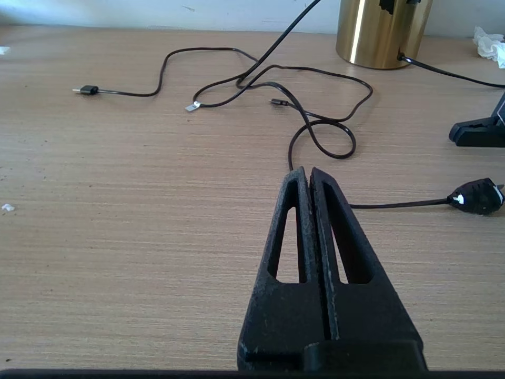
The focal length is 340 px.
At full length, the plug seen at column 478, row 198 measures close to 1.8 inches.
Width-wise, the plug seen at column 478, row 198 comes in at 1.3 inches.
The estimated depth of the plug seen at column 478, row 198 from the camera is 12.0 inches.
